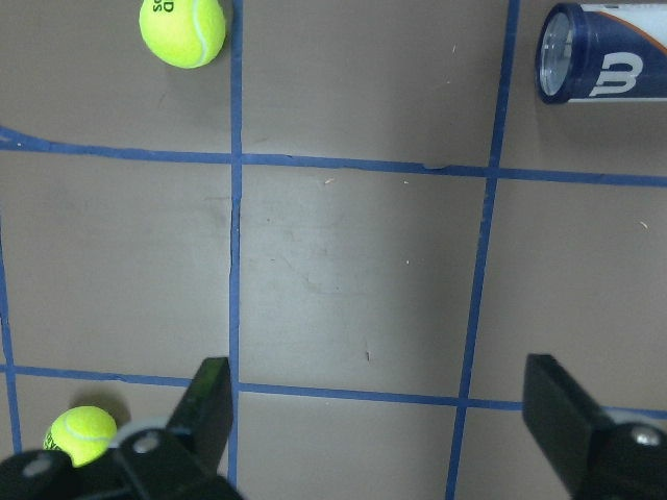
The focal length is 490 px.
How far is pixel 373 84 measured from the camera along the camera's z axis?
1.443 ft

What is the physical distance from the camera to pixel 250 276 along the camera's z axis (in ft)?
1.591

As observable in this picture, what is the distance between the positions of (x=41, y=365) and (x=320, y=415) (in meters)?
0.301

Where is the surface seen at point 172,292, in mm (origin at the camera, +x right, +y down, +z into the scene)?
(-171, 44, 491)

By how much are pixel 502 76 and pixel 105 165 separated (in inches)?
14.85

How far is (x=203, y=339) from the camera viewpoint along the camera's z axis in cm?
50.2

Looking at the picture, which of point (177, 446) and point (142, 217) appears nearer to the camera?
point (177, 446)

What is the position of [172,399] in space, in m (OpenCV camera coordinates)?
(-0.181, 0.161, 0.519)

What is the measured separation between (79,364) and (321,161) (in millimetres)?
333

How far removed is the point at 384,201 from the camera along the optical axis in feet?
1.520

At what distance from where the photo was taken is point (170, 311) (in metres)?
0.496

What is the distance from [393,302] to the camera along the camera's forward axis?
0.486 meters

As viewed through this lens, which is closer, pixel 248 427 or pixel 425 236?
pixel 425 236

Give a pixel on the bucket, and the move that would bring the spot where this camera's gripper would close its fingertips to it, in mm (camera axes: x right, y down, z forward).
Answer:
[609,52], offset (186, -183, 200)

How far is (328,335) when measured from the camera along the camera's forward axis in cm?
49.7

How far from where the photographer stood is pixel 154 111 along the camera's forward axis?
1.479ft

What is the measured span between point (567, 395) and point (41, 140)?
50.2 cm

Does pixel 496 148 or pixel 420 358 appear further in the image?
pixel 420 358
